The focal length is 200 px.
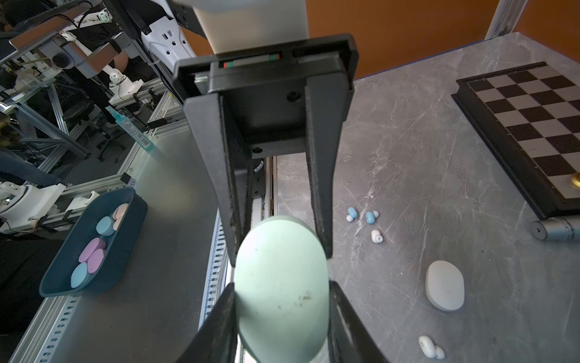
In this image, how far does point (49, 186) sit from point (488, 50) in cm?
143.6

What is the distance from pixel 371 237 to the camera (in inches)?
14.02

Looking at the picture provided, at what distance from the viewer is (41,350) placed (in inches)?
16.56

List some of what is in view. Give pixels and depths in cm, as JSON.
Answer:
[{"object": "white case", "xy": [445, 285], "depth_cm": 27.7}, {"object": "white bud", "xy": [376, 236], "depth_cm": 34.6}]

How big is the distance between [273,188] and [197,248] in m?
0.210

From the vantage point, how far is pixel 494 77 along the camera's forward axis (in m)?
0.442

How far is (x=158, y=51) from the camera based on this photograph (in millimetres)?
351

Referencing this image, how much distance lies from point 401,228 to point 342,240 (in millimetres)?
104

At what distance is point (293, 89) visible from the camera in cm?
10.4

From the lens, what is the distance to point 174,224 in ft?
1.691

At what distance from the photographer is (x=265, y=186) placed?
502 mm

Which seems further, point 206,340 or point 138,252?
point 138,252

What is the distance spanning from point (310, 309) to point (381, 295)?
298mm

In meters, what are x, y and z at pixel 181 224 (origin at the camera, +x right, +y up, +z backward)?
(-0.255, -0.114, -0.509)

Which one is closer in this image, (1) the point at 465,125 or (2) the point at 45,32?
(2) the point at 45,32

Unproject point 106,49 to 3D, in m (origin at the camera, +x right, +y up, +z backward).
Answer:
(-0.438, 0.292, -0.504)

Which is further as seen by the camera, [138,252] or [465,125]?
[138,252]

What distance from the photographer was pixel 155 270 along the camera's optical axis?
454mm
